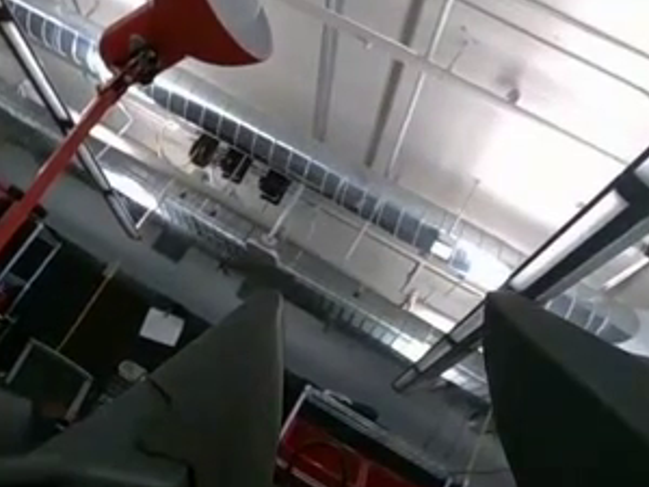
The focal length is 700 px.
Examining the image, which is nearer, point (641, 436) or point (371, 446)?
point (641, 436)

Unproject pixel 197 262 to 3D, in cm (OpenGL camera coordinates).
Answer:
(-94.5, -14.1, -525.9)

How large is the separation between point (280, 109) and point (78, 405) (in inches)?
74.02

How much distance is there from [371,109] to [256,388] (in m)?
3.053

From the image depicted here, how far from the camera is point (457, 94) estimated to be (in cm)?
264.2

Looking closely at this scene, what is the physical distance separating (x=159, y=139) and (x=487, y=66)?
99.65 inches

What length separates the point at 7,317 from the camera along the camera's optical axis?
15.952 feet

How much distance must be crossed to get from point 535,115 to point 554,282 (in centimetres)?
61.1

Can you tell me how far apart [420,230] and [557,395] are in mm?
3511

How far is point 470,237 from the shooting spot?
3.492 metres

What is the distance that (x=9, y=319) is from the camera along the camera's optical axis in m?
4.850

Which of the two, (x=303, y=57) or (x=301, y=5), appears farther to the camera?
(x=303, y=57)

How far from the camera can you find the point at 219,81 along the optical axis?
354.9 cm

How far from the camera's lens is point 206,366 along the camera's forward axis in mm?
79

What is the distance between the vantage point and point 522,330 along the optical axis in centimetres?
9.1

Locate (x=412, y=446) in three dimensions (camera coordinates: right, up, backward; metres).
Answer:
(0.608, -1.407, -4.947)

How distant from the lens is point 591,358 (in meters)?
0.081

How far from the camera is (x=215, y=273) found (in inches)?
207.44

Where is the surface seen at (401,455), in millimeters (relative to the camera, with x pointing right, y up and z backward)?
(523, -1439, -4855)

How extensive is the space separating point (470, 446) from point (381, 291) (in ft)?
4.535

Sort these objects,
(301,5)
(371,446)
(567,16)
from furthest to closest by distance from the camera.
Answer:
(371,446)
(301,5)
(567,16)

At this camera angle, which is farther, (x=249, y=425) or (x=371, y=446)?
(x=371, y=446)

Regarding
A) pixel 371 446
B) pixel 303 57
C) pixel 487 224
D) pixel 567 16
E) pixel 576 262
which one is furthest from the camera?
pixel 371 446
